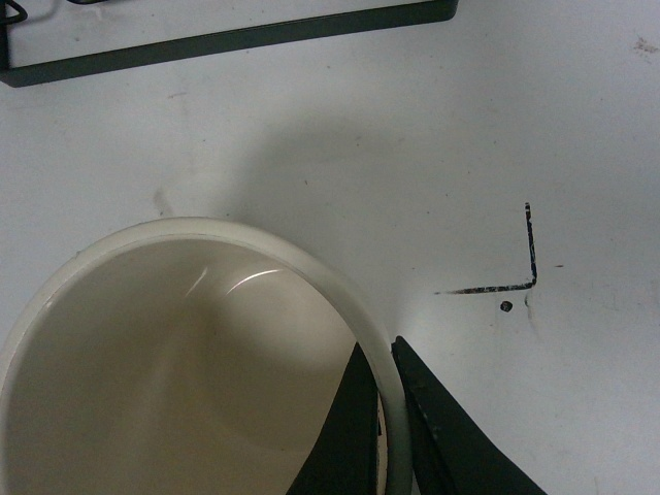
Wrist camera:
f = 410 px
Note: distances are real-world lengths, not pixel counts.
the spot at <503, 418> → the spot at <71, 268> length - 163 mm
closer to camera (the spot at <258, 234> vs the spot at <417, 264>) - the spot at <258, 234>
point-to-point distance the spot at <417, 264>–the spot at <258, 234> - 109 mm
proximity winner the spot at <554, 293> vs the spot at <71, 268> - the spot at <71, 268>
